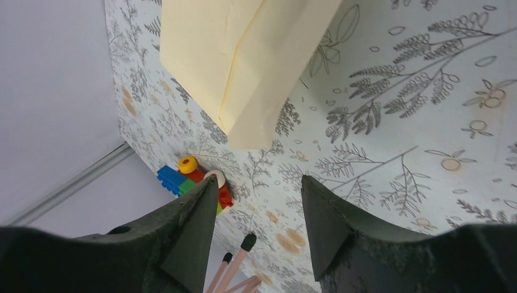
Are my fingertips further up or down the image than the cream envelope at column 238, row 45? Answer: Down
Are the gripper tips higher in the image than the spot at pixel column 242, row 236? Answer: Yes
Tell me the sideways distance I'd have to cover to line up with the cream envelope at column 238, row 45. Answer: Left 1.6 cm
